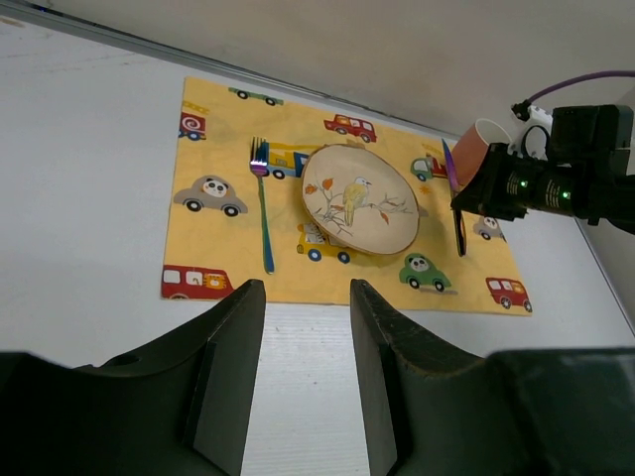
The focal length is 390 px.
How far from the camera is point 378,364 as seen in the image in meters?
0.08

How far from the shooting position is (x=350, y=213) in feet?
1.86

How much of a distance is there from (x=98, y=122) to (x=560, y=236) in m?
0.83

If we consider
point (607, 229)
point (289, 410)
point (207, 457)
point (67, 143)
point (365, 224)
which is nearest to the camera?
point (207, 457)

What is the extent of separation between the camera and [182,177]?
49.6 centimetres

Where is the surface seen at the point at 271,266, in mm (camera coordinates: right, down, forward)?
(-61, 28, 481)

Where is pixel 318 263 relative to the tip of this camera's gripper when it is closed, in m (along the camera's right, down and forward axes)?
(0.004, 0.010, 0.361)

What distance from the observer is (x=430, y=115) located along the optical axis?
0.80 m

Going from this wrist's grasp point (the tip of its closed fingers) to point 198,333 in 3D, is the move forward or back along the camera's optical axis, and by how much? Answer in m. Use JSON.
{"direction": "back", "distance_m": 0.060}

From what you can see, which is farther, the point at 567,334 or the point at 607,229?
the point at 607,229

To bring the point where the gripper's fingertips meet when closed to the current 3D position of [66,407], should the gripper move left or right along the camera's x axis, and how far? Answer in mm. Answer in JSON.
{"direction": "left", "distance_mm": 21}

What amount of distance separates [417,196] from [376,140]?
12.9cm

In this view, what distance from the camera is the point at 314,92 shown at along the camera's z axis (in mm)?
710

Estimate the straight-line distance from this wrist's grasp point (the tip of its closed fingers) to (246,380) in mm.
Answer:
46

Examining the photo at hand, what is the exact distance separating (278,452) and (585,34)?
2.703ft

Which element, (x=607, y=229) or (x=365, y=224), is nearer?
(x=365, y=224)

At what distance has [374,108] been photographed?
771 mm

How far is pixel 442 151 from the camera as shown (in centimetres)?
75.7

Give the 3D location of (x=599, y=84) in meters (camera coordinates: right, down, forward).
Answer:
(0.566, -0.322, 0.778)

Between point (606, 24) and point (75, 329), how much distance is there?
2.993 feet

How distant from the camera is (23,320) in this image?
352 millimetres

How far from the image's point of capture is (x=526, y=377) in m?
0.03

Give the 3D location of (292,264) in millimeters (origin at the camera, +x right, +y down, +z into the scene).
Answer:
(-36, 26, 494)

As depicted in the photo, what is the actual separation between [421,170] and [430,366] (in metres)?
0.67

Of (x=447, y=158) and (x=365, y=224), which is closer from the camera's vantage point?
(x=365, y=224)

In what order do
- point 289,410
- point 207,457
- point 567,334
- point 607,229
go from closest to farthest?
point 207,457, point 289,410, point 567,334, point 607,229

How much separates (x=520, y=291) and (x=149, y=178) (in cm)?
58.7
